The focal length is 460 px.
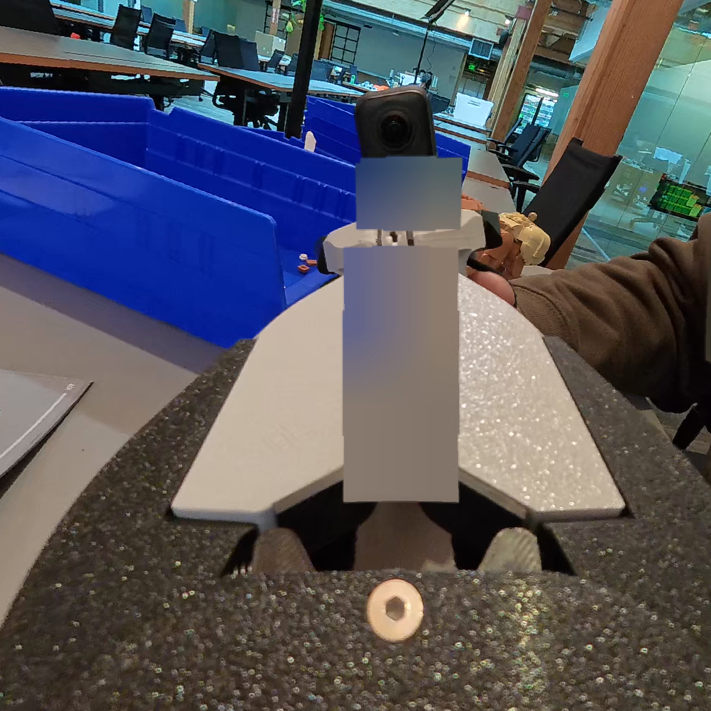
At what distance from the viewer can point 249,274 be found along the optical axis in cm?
26.9

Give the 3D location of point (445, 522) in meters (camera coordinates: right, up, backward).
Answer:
(0.015, -0.026, -0.078)

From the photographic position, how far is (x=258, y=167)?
1.479ft

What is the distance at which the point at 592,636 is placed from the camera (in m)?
0.050

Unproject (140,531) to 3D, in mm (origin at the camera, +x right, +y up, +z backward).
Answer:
(-28, -22, -68)

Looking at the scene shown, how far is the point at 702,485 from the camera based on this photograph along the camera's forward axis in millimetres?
65

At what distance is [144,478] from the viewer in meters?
0.074

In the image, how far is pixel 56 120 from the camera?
0.396 metres

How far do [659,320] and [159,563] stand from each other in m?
0.378

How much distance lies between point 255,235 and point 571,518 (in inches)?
8.84

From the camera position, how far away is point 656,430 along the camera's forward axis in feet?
0.239

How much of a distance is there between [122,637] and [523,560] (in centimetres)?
4.5

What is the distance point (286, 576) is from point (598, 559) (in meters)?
0.038

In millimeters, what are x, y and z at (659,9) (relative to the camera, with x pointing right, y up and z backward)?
(958, 1092, -1219)

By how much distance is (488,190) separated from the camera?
146.6 centimetres

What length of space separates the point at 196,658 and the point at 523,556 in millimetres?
38

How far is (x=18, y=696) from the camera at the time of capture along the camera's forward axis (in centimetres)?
5.5
